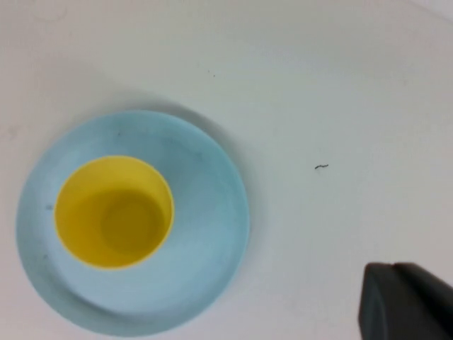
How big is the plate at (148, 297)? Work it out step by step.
Physical size: about 19.5 cm
Opposite edges: (35, 289), (229, 159)
Apparent size = sqrt((229 - 35)^2 + (289 - 159)^2) = 234 px
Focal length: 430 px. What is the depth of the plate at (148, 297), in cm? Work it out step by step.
Depth = focal length * physical size / apparent size = 430 * 19.5 / 234 = 35.8 cm
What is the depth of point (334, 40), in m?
0.422
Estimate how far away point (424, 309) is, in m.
0.088
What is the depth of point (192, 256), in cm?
37.3
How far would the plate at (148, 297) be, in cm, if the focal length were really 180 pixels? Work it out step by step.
Depth = focal length * physical size / apparent size = 180 * 19.5 / 234 = 15.0 cm
